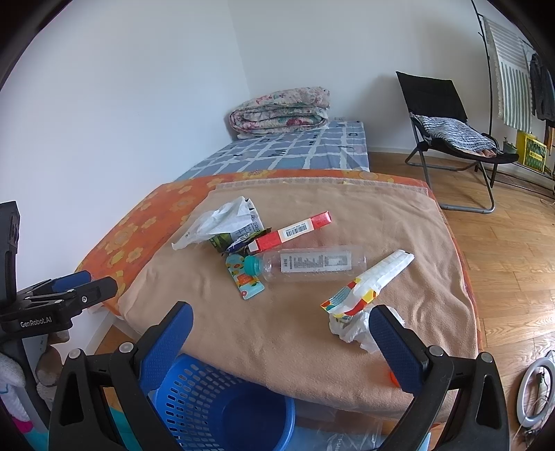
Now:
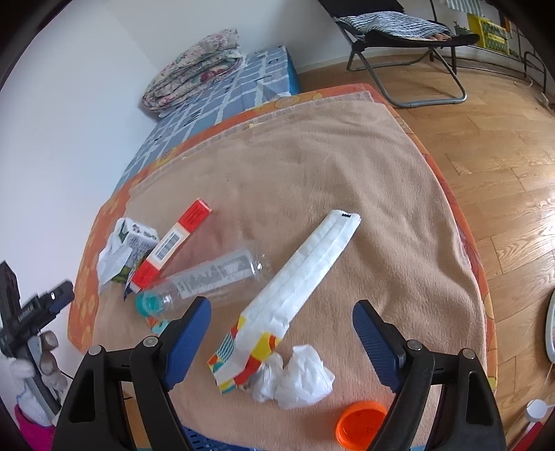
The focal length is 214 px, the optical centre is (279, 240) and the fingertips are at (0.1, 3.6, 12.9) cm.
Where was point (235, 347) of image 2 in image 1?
[351, 294]
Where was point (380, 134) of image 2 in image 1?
[430, 218]
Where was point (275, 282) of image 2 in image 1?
[375, 268]
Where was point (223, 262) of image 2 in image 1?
[330, 255]
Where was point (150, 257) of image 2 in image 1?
[281, 231]
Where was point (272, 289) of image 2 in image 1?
[374, 270]
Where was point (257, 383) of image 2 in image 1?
[359, 319]
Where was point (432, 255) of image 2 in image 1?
[448, 286]
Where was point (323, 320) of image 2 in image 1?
[389, 302]
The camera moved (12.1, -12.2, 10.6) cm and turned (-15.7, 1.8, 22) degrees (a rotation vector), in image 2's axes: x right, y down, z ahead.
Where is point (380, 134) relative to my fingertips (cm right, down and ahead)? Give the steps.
Match in image 1: (430, 218)
Lens distortion: too large to triangulate
Depth ≈ 25.4 cm
Right of the camera ≈ 14.4 cm
Down from the camera ≈ -15.3 cm
From the fingertips = (right, down, depth) − fingertips = (14.4, -15.3, 25.4) − (0.1, 3.6, 12.9) = (14.3, -18.9, 12.5) cm
Is that point where the fingertips would close? no
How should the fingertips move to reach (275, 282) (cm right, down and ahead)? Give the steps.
Match in image 1: (375, 268)
Lens distortion: small
Corrected for the turn = (375, 268) rotated by (15.7, -1.8, -22) degrees = (362, 173)
Parallax in y = 173 − 282 = -109 px
Pixels from centre = 173 − 240 = -67 px
Depth = (focal length × move down − pixels from centre × move ahead) ÷ parallax = (214 × (-12.2) − (-67) × 10.6) ÷ (-109) = (-2610.8 − (-710.2)) ÷ (-109) = -1900.6 ÷ (-109) = 17.4 cm
Right of the camera = (x − centre x) × depth ÷ focal length = (275 − 279) × 17.4 ÷ 214 = -0.3 cm
Down from the camera = (y − centre y) × depth ÷ focal length = (282 − 240) × 17.4 ÷ 214 = 3.4 cm
From the fingertips = (right, down, depth) − fingertips = (-0.3, 3.4, 17.4) − (0.1, 3.6, 12.9) = (-0.4, -0.2, 4.5) cm
Is that point where the fingertips would close? no
